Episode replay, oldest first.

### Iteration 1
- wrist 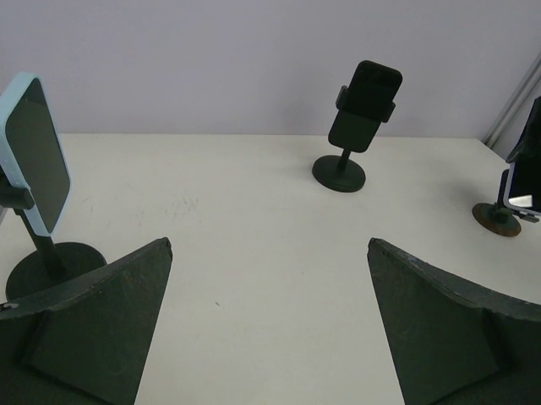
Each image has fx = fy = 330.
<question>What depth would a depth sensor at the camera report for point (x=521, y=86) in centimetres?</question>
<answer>85.8 centimetres</answer>
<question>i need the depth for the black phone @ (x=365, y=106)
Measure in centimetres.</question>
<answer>54.5 centimetres</answer>
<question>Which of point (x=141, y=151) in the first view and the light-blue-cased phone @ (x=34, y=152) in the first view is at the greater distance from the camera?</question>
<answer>Point (x=141, y=151) in the first view</answer>
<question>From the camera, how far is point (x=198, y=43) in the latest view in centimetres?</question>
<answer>61.4 centimetres</answer>

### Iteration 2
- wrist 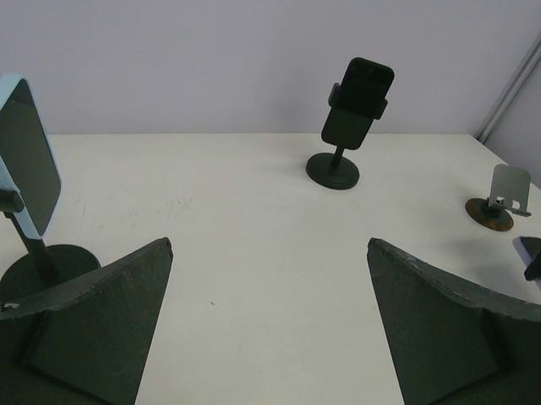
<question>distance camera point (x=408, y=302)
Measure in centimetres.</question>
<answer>10.5 centimetres</answer>
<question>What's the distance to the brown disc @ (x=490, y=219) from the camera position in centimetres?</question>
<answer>64.9 centimetres</answer>

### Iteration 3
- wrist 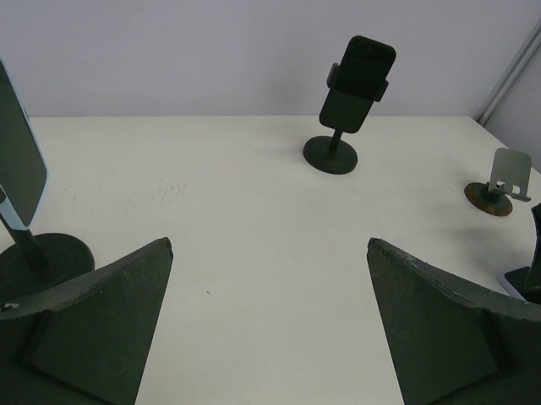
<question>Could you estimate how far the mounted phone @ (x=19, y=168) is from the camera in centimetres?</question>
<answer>28.6 centimetres</answer>
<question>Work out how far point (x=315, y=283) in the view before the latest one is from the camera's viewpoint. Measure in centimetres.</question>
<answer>48.7 centimetres</answer>
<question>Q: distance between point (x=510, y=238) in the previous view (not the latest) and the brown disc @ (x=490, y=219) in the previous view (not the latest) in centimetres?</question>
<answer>4.7 centimetres</answer>

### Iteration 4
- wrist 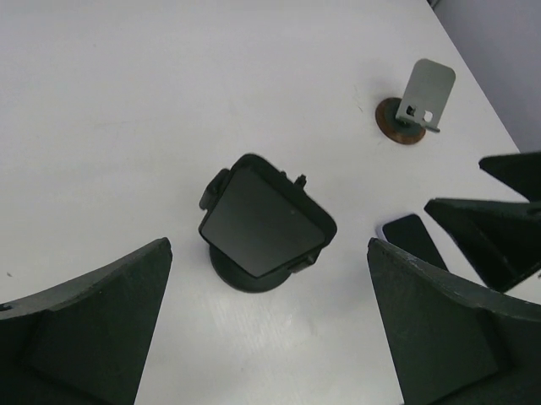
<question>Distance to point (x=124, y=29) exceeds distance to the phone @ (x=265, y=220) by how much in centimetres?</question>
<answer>27.7 centimetres</answer>
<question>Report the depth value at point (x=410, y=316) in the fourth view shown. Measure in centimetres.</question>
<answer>10.3 centimetres</answer>

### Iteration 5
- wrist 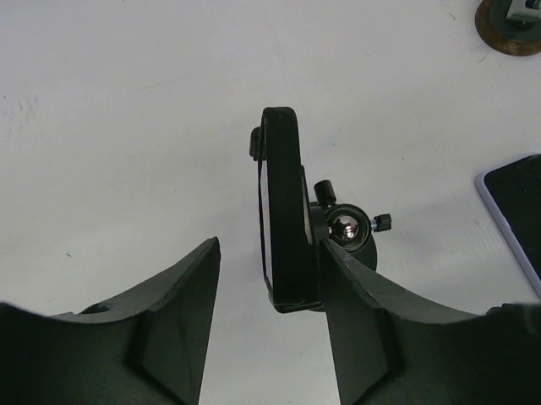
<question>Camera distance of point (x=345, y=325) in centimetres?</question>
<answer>9.4 centimetres</answer>
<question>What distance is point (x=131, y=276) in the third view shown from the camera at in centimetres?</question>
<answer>10.8 centimetres</answer>
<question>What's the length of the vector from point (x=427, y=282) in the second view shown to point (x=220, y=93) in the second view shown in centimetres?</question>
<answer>67.1 centimetres</answer>
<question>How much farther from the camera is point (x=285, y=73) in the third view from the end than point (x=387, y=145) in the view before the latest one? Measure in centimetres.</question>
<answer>16.3 centimetres</answer>
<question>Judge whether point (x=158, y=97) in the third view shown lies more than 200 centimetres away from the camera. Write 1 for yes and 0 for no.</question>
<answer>0</answer>
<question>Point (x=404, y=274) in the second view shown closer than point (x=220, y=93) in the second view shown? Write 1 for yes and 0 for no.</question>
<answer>1</answer>
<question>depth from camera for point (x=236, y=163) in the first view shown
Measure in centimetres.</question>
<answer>68.1 centimetres</answer>
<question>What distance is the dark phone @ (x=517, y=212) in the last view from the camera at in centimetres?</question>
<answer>33.4 centimetres</answer>
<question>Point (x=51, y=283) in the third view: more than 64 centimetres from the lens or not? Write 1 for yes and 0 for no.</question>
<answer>0</answer>
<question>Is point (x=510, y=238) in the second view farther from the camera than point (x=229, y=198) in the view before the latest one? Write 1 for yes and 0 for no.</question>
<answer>1</answer>
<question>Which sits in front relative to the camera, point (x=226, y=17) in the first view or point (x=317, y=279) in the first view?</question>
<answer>Point (x=317, y=279) in the first view</answer>
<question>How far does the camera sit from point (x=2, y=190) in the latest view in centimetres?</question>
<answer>38.5 centimetres</answer>
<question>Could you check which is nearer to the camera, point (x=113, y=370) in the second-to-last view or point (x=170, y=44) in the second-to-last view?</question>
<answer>Point (x=113, y=370) in the second-to-last view</answer>
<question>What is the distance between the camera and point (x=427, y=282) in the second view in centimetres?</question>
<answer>9.3 centimetres</answer>
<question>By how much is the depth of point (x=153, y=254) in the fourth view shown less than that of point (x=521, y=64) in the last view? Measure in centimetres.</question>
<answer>25.6 centimetres</answer>
